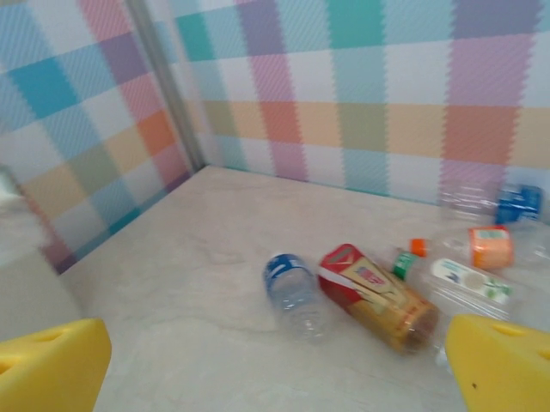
**Depth ordering question: the surface at (351, 178) in front of the surface at (513, 153) relative to the camera? Reply YES or NO.**
NO

**how far away is the surface at (63, 389) from the camera in this shot
(in centimetres)**
roughly 7.4 cm

**How far from the camera would you say the surface at (535, 76) is (centimetres)?**
roughly 40.6 cm

**Does the surface at (125, 385) lie beyond 30 cm of the camera? Reply YES or NO.**
YES

